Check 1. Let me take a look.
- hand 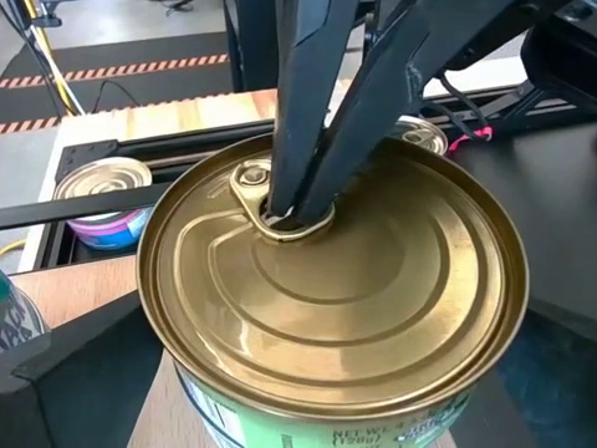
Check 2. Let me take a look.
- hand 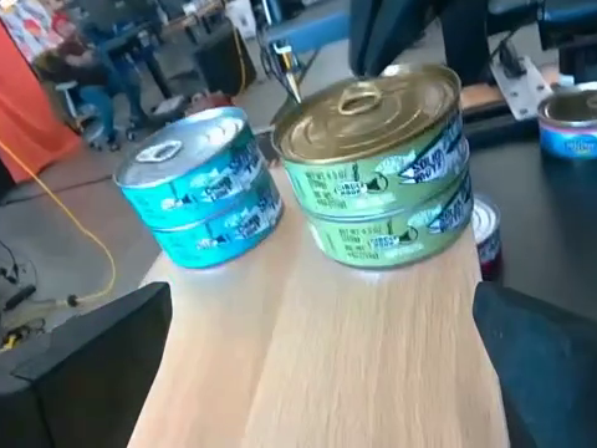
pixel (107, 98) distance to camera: 430 cm
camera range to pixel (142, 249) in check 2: 240 cm
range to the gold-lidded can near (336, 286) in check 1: 10 cm
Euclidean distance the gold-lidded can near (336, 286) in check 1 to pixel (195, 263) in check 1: 3 cm
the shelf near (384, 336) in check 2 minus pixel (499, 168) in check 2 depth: -29 cm
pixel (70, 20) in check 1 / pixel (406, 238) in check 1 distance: 374 cm
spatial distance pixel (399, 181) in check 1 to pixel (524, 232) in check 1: 32 cm
